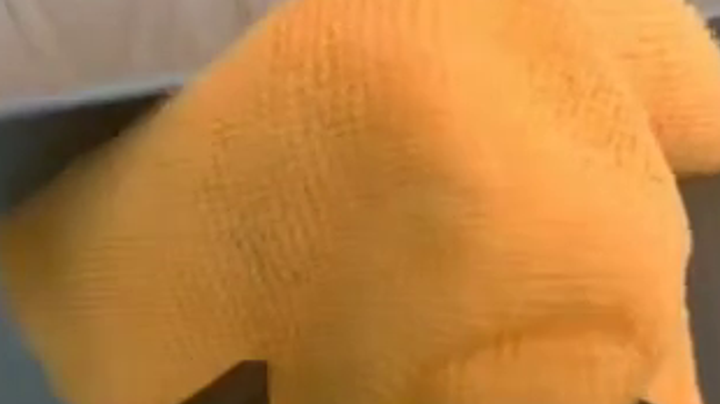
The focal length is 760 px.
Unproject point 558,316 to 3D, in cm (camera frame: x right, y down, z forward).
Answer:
(2.3, 1.3, 8.7)

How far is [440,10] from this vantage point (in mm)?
97

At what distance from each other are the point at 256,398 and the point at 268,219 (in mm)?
25

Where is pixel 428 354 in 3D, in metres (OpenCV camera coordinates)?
(0.008, 0.018, 0.091)

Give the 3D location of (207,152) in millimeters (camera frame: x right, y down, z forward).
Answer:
(-21, -7, 107)

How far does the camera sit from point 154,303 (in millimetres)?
112

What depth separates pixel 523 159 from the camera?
9.0cm

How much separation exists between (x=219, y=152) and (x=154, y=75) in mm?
59

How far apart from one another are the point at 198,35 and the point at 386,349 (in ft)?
0.300

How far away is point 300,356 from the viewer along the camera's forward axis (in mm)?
103

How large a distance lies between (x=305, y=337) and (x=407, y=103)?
35 millimetres

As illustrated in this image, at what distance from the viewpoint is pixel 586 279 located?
0.282ft

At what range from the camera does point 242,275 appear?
10.6cm

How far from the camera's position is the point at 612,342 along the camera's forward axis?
8.6 cm

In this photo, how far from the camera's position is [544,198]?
0.290 feet

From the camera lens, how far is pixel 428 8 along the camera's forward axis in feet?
0.317
